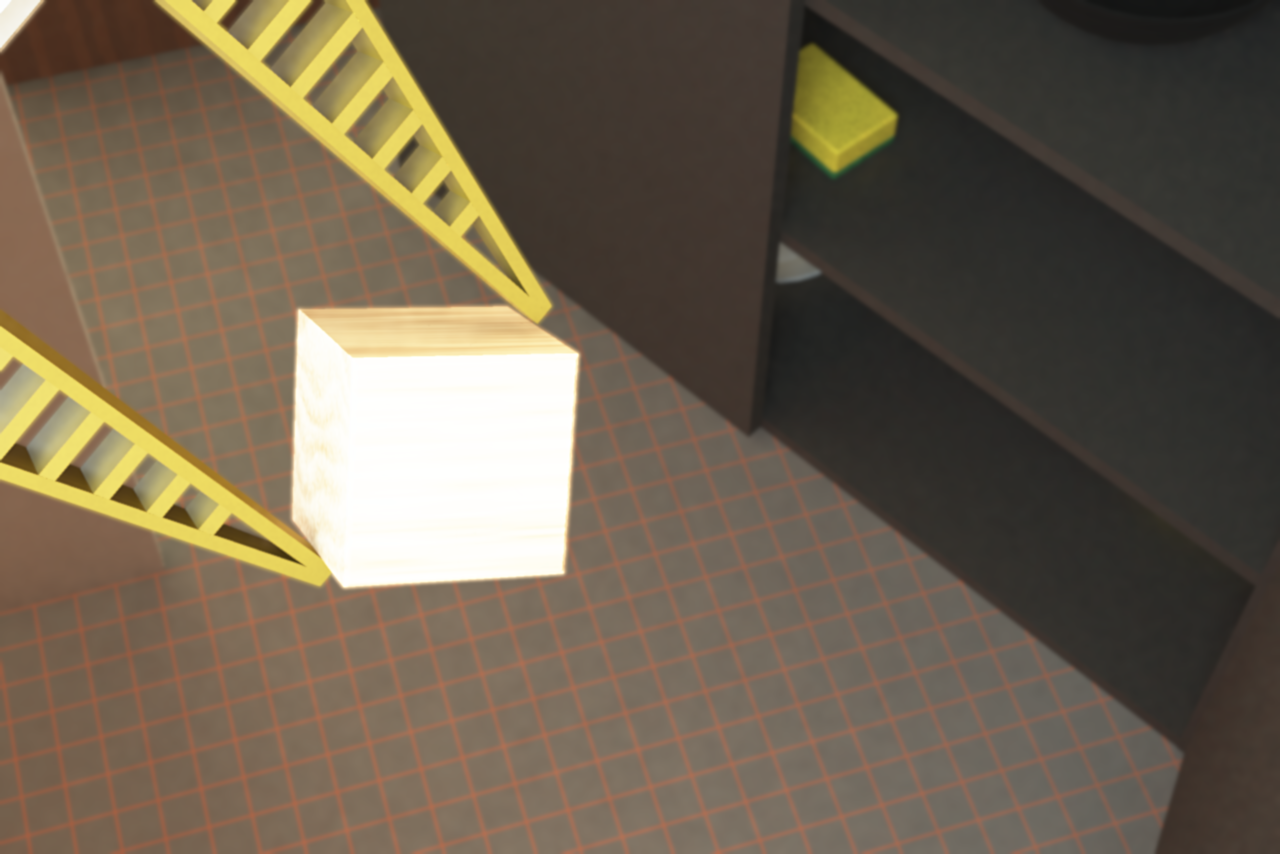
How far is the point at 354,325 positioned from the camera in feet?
1.10

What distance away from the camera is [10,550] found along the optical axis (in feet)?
4.77

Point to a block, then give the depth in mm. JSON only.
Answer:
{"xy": [432, 443], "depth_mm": 322}

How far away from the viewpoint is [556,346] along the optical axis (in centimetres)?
33.2

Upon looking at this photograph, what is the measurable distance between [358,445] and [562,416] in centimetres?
3.2

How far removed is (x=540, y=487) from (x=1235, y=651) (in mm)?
1083

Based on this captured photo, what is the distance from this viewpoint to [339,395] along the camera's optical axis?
1.059 ft

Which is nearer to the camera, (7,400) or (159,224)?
(7,400)

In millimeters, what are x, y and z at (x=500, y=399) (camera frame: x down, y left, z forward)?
(-4, 21, 325)

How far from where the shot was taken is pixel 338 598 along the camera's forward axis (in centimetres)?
151.9

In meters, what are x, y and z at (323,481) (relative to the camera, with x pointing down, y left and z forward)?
(0.008, 0.049, 0.334)

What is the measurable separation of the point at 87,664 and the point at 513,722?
0.30 meters

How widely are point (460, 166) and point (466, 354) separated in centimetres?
2.9

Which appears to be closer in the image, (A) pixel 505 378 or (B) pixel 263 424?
(A) pixel 505 378

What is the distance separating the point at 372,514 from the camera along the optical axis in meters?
0.32

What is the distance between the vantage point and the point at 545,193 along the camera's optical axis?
62.60 inches

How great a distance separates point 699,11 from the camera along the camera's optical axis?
130.1 centimetres

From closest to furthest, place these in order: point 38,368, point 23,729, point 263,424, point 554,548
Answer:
point 38,368, point 554,548, point 23,729, point 263,424
